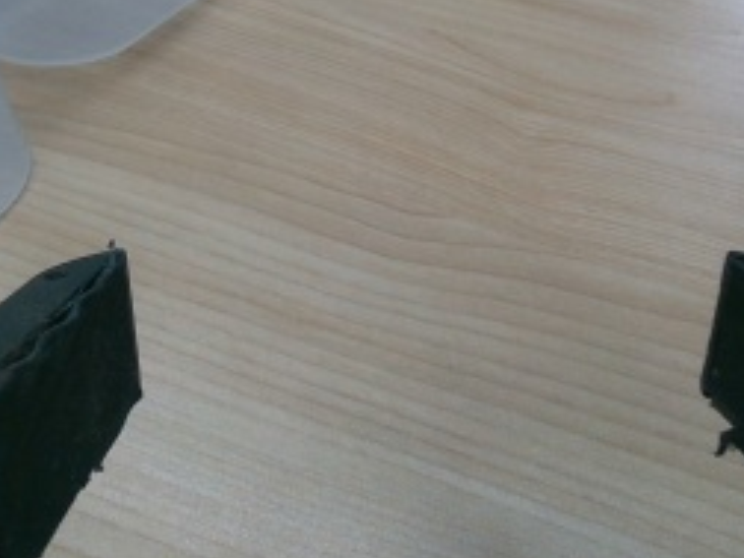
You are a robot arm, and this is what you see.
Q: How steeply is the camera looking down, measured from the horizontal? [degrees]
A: 54°
